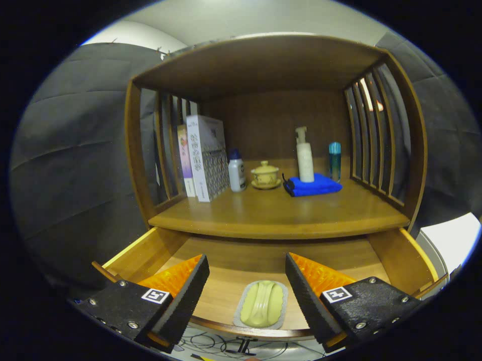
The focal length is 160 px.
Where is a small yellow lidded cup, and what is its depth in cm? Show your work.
Position in the image: (265, 175)
Edge pixels: (251, 175), (278, 174)
Size in pixels = √((278 - 251)² + (175 - 174)²) = 27 px
Actual size ≈ 7.5 cm
Depth = focal length · actual size / size in pixels = 160 · 7.5 / 27 = 44.4 cm
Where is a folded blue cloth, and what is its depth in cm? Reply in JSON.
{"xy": [312, 186], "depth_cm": 38.2}
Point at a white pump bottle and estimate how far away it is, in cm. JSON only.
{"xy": [305, 155], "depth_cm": 43.5}
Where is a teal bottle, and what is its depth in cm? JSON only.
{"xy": [334, 160], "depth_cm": 41.0}
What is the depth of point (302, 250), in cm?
31.9
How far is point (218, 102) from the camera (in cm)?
52.1
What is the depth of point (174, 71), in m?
0.247
